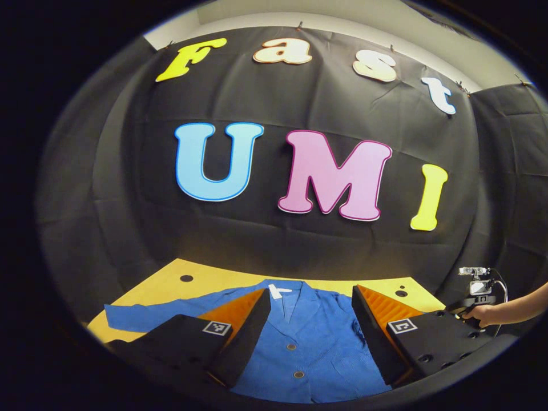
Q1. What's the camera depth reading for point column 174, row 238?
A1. ~0.692 m.

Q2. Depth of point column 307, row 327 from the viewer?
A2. ~0.350 m.

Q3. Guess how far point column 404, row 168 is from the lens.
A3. ~0.484 m.

